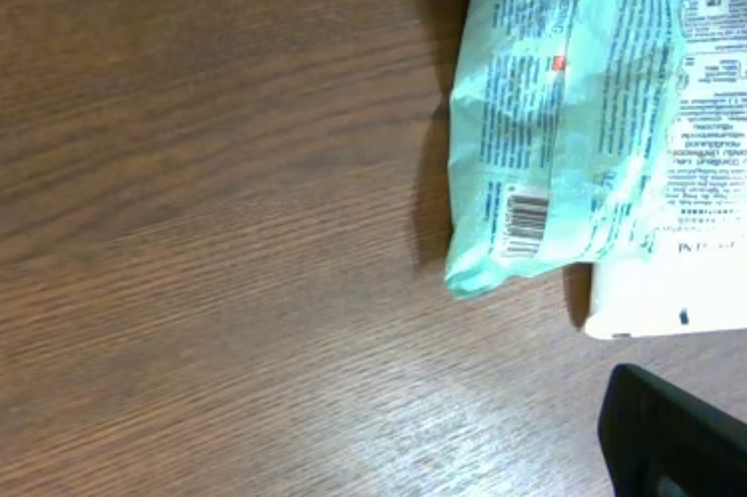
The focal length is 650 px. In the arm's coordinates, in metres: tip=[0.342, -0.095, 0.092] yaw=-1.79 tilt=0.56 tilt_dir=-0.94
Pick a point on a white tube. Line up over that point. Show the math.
White tube: pixel (694, 54)
Going straight down, the gripper lands at: (147, 275)
Error right in the picture: about 0.185 m
Error up in the picture: about 0.073 m
Picture right, in the arm's axes = (cos(yaw), sin(yaw)) = (cos(-1.79), sin(-1.79)) = (-0.217, -0.976)
Picture up, in the arm's axes = (-sin(yaw), cos(yaw)) = (0.976, -0.217)
Move = error right * picture right + error up * picture up = 0.185 * (-0.217, -0.976) + 0.073 * (0.976, -0.217) = (0.031, -0.196) m
Target = tip + move = (0.342, -0.095) + (0.031, -0.196) = (0.373, -0.291) m
Length of the move = sqrt(0.031^2 + (-0.196)^2) = 0.198 m
Lined up before moving (within 0.02 m)? 0.198 >= 0.02, so no
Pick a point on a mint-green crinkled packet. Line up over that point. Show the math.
Mint-green crinkled packet: pixel (564, 116)
Going straight down, the gripper lands at: (147, 275)
Error right in the picture: about 0.132 m
Error up in the picture: about 0.050 m
Picture right, in the arm's axes = (cos(yaw), sin(yaw)) = (cos(-1.79), sin(-1.79)) = (-0.217, -0.976)
Picture up, in the arm's axes = (-sin(yaw), cos(yaw)) = (0.976, -0.217)
Move = error right * picture right + error up * picture up = 0.132 * (-0.217, -0.976) + 0.050 * (0.976, -0.217) = (0.020, -0.140) m
Target = tip + move = (0.342, -0.095) + (0.020, -0.140) = (0.362, -0.235) m
Length of the move = sqrt(0.020^2 + (-0.140)^2) = 0.141 m
Lined up before moving (within 0.02 m)? 0.141 >= 0.02, so no
